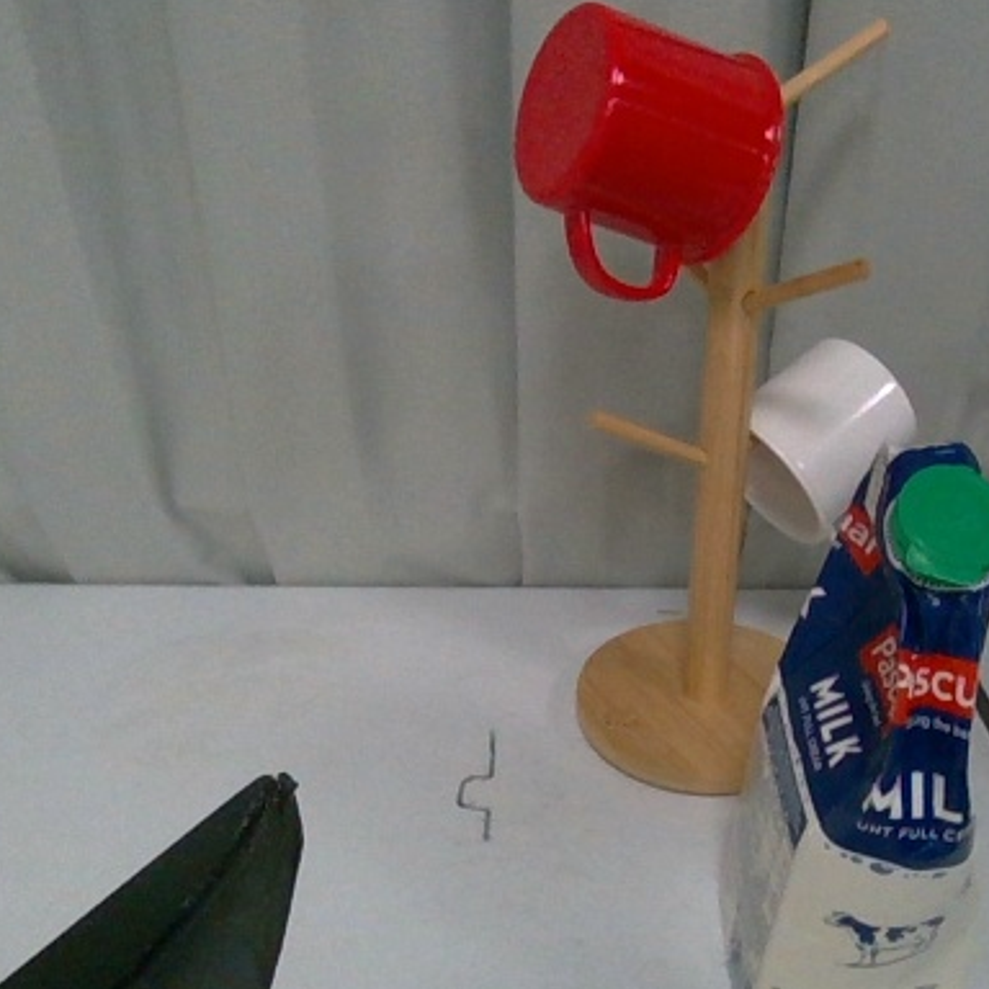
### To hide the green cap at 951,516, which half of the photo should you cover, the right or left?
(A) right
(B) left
(A) right

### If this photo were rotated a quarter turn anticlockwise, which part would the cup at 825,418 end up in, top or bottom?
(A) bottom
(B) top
(B) top

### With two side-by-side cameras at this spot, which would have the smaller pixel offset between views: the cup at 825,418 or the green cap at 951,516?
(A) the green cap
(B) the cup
(B) the cup

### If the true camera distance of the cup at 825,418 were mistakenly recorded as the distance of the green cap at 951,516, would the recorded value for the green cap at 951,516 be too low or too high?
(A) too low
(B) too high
(B) too high

